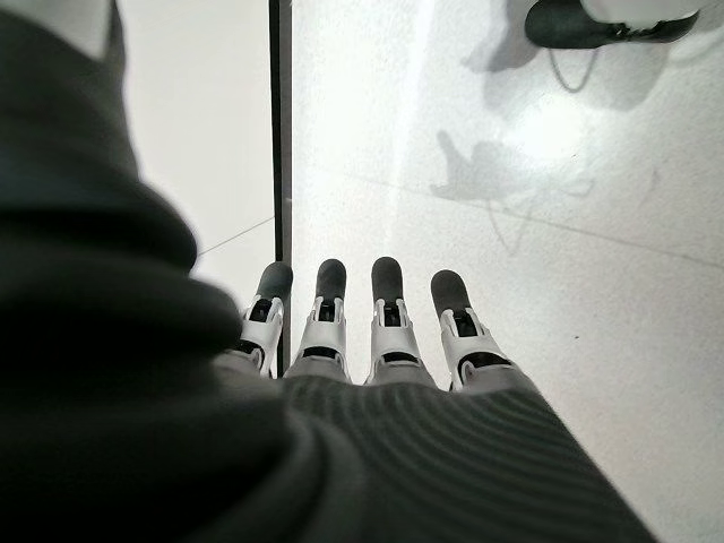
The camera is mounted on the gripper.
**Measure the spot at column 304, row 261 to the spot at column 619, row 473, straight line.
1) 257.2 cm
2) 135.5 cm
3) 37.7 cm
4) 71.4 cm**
4) 71.4 cm

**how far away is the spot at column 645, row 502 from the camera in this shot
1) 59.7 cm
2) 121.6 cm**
1) 59.7 cm

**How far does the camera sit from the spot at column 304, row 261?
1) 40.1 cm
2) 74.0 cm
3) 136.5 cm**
2) 74.0 cm

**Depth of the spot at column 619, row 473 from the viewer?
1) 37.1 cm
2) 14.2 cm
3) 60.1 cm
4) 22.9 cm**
3) 60.1 cm

